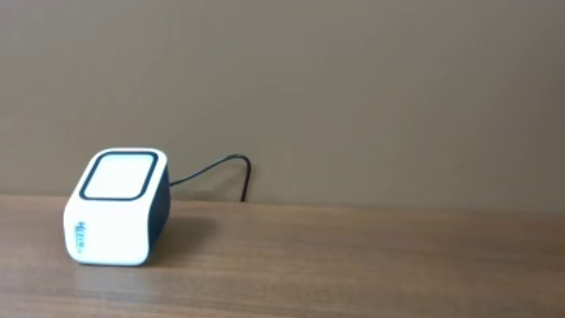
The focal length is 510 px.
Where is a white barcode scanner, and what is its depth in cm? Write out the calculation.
Location: (117, 211)
Endpoints: (67, 203), (168, 209)
Size in pixels = sqrt((168 - 67)**2 + (209 - 203)**2) = 101 px
True size ~ 10.3 cm
Distance from the camera = focal length * true size / size in pixels = 510 * 10.3 / 101 = 52.0 cm
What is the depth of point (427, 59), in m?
0.537
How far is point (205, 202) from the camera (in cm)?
64.3
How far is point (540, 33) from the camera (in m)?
0.507
